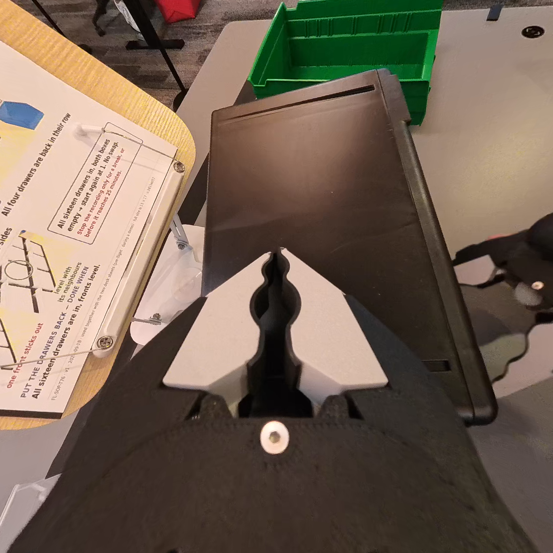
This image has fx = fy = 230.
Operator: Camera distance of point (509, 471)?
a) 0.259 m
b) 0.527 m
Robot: a)
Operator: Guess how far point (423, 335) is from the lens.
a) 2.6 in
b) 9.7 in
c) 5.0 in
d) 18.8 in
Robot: c)
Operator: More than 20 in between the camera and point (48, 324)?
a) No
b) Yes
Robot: a)
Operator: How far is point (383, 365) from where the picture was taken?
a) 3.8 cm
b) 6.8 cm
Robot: b)
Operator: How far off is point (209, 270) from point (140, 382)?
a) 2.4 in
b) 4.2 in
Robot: b)
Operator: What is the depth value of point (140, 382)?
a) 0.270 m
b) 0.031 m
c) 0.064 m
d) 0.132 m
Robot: c)
